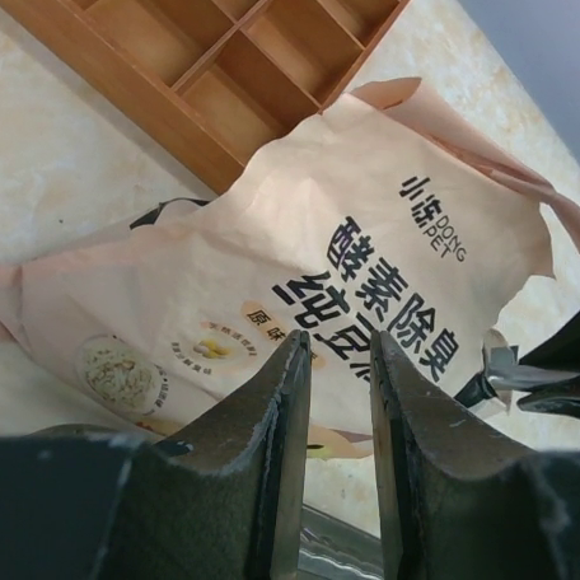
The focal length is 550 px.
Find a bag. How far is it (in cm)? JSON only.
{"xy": [369, 233], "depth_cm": 23.2}
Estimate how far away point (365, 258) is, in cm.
23.1
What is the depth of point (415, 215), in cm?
24.0
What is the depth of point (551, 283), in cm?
61.0
